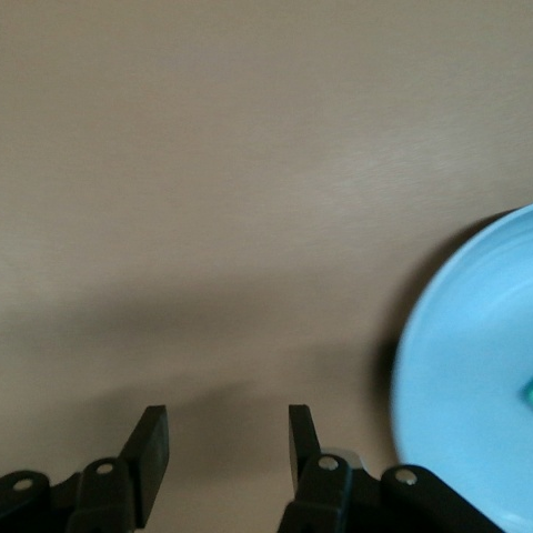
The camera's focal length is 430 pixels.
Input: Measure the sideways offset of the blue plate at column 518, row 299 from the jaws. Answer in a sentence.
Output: The left/right gap between the gripper fingers and the blue plate measures 14.6 centimetres to the right.
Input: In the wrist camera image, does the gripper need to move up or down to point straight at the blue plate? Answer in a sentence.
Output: In this camera frame, the fingers aim at the blue plate once they move up.
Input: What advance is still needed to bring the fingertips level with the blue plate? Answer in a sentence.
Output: Counting only the direction the gripper points, the blue plate is ahead of the jaw tips by 5.8 centimetres.
